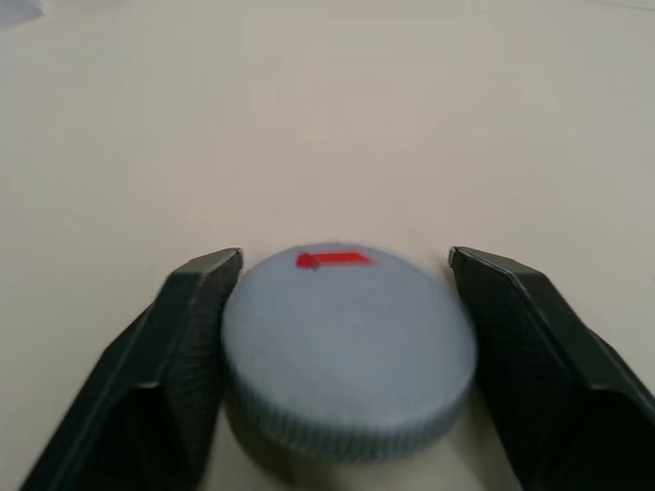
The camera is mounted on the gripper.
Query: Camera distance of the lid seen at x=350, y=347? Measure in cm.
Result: 6.9 cm
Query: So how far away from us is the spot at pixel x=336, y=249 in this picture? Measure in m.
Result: 0.092 m
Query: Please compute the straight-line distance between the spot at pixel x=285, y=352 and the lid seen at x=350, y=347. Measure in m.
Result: 0.011 m
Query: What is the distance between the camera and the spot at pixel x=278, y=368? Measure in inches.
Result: 2.6 in
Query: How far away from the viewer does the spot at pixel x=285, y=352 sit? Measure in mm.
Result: 68 mm
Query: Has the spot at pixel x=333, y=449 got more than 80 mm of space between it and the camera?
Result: No
